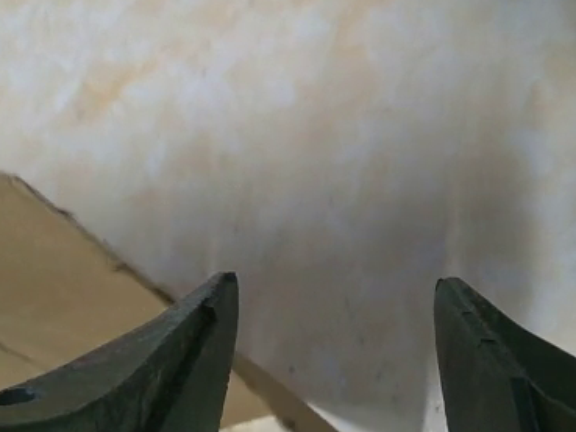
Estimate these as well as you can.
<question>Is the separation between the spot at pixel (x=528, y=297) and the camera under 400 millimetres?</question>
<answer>Yes</answer>
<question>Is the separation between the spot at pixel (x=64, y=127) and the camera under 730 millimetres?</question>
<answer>Yes</answer>
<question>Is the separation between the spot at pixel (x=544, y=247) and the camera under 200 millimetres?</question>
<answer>No</answer>
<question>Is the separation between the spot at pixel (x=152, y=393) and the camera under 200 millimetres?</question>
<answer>Yes</answer>
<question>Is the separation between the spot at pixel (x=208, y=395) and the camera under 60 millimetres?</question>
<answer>No</answer>
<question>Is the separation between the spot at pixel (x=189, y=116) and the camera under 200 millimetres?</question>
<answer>No</answer>
